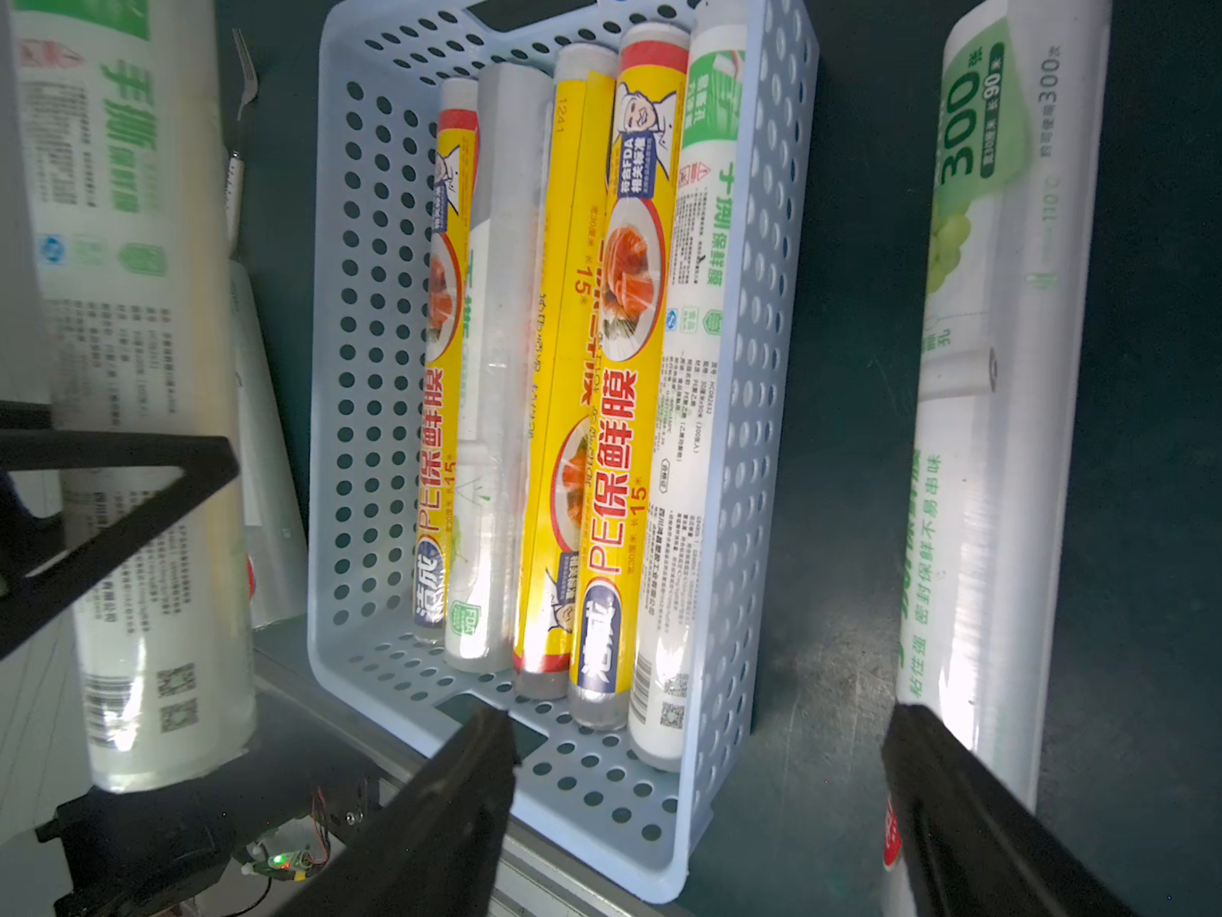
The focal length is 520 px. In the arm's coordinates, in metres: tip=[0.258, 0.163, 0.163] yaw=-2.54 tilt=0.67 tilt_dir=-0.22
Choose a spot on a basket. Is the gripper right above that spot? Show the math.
Basket: pixel (624, 813)
Spot straight below the gripper: (863, 578)
Offset right in the image ≈ -0.084 m
Offset up in the image ≈ -0.088 m
Image right, in the arm's axes = (cos(yaw), sin(yaw)) = (cos(-2.54), sin(-2.54)) = (-0.824, -0.566)
Image up, in the arm's axes = (-sin(yaw), cos(yaw)) = (0.566, -0.824)
Move = offset right · image right + offset up · image up = -0.084 · (-0.824, -0.566) + (-0.088) · (0.566, -0.824) = (0.019, 0.120) m
Target = tip + move = (0.258, 0.163) + (0.019, 0.120) = (0.277, 0.283) m
Distance to move = √(0.019² + 0.120²) = 0.121 m
Lined up (within 0.02 m)? 0.121 ≥ 0.02, so no
